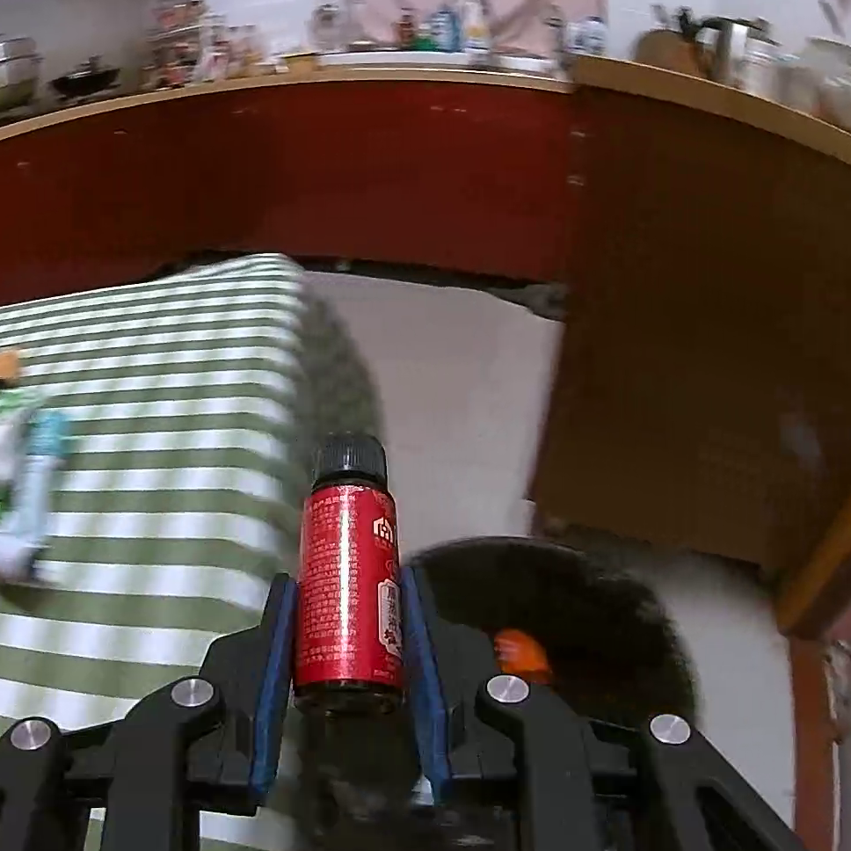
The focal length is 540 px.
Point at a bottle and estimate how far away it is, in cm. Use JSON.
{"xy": [346, 620], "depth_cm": 10.4}
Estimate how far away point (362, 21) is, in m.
1.77
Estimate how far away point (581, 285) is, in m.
0.62
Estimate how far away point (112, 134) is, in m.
1.46
